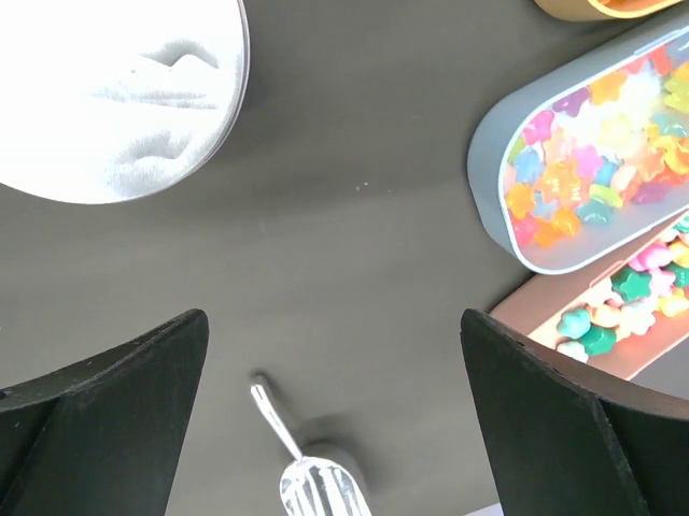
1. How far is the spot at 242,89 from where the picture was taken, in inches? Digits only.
4.5
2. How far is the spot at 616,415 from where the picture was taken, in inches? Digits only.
2.6
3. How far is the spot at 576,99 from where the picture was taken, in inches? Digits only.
9.3
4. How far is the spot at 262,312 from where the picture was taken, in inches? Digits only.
10.1
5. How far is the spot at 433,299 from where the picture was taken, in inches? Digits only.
11.1
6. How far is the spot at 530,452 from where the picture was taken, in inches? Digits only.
3.8
